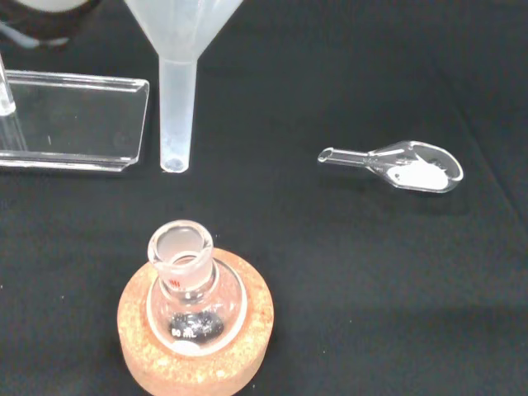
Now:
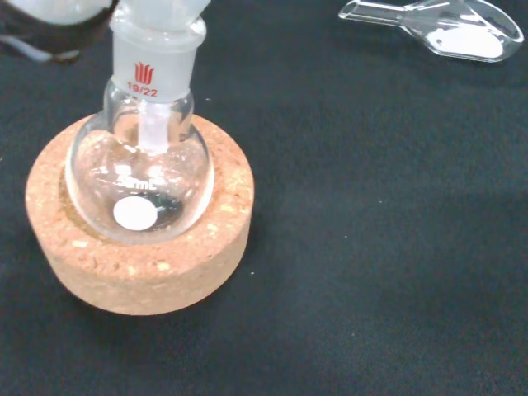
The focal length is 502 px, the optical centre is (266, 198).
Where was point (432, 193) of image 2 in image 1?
[394, 302]
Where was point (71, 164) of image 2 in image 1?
[152, 307]
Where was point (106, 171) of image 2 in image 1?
[177, 313]
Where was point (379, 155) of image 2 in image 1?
[356, 272]
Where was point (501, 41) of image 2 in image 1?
[446, 175]
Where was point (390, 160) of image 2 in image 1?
[364, 276]
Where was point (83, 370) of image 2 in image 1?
out of view
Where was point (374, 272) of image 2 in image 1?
[354, 367]
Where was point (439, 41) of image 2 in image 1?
[397, 175]
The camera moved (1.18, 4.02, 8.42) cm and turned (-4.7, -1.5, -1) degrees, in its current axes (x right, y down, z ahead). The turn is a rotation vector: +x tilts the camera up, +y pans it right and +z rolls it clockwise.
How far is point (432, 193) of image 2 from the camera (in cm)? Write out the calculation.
Match in image 1: (394, 302)
Lens distortion: small
With the camera's turn undone = (394, 302) rotated by (4.7, 1.5, 1) degrees = (405, 263)
Shift in y = 263 - 193 = 70 px
Pixels from centre = 263 - 198 = 65 px
Depth = (focal length · move down - pixels from centre · move ahead) / shift = (502 · 4.02 - 65 · 8.42) / 70 = (2018.04 - 547.3) / 70 = 1470.74 / 70 = 21.0 cm
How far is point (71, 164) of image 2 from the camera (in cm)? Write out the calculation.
Match in image 1: (152, 307)
Lens distortion: small
With the camera's turn undone = (152, 307) rotated by (4.7, 1.5, 1) degrees = (166, 262)
Shift in y = 262 - 164 = 98 px
Pixels from centre = 262 - 198 = 64 px
Depth = (focal length · move down - pixels from centre · move ahead) / shift = (502 · 4.02 - 64 · 8.42) / 98 = (2018.04 - 538.88) / 98 = 1479.16 / 98 = 15.1 cm
